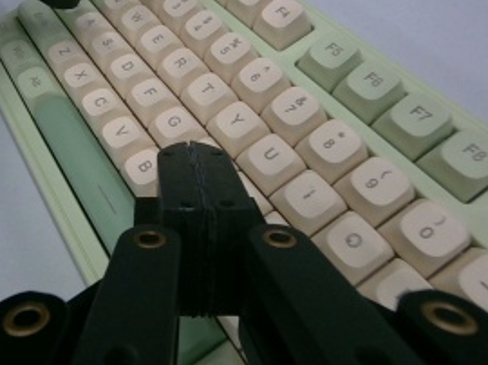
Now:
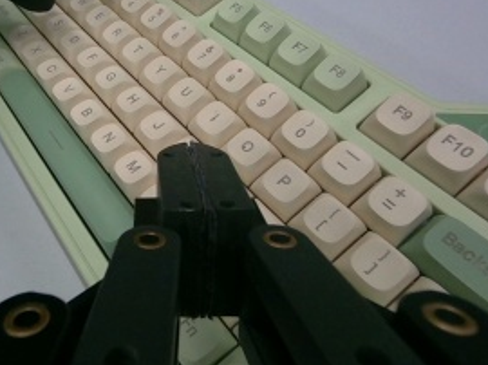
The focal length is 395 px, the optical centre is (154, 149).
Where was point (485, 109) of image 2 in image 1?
out of view
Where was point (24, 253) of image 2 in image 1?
hidden
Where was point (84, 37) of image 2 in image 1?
[139, 64]
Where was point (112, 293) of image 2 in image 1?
on the gripper
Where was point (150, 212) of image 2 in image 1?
on the gripper
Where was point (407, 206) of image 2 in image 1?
out of view
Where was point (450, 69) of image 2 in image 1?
out of view
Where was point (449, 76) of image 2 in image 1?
out of view
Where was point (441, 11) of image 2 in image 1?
out of view
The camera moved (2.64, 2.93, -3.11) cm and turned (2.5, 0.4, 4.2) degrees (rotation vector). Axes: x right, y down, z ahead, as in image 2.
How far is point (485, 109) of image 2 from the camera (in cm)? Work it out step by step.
Match in image 1: out of view, so can't triangulate
Estimated depth ≈ 13.9 cm
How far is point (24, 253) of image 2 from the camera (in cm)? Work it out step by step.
Match in image 1: hidden, so can't triangulate
Estimated depth ≈ 17.5 cm
